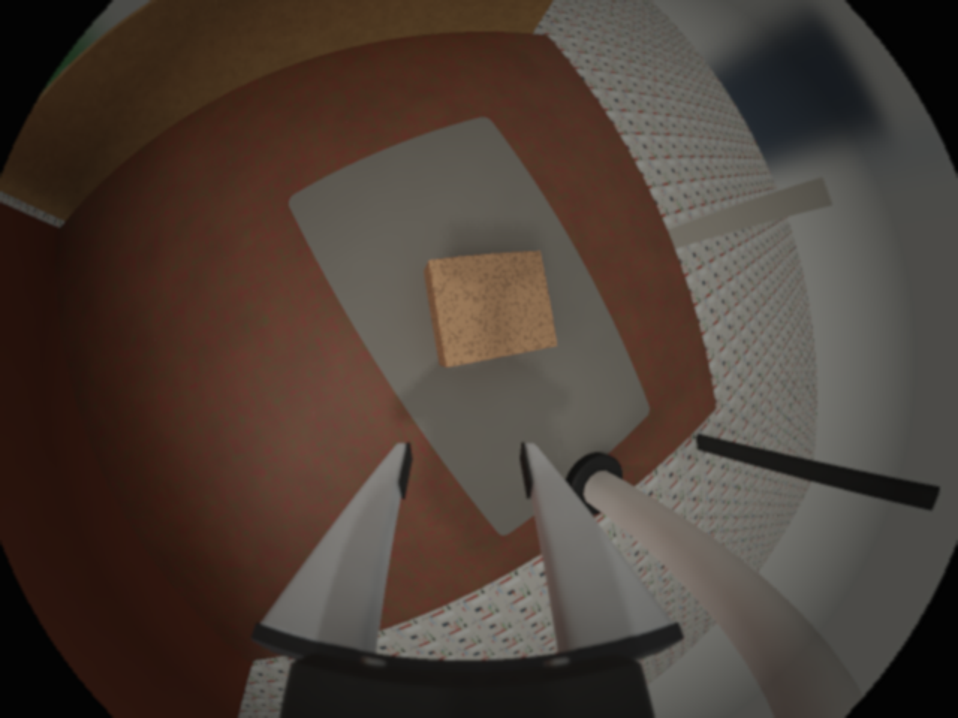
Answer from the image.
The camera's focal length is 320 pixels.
The sideways and vertical offset from the gripper's axis to the box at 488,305 is 0.020 metres right and 0.003 metres up.
The sideways and vertical offset from the gripper's axis to the point at 292,153 is 0.210 metres left and 0.189 metres up.
The sideways and vertical offset from the gripper's axis to the point at 511,160 is 0.056 metres right and 0.165 metres up.
The side of the gripper that the point at 364,376 is on is the left.
Ignoring sideways offset, the box is ahead of the fingertips along the gripper's axis by 0.197 metres.
The axial distance from the jaws to the point at 511,160 is 0.332 metres.
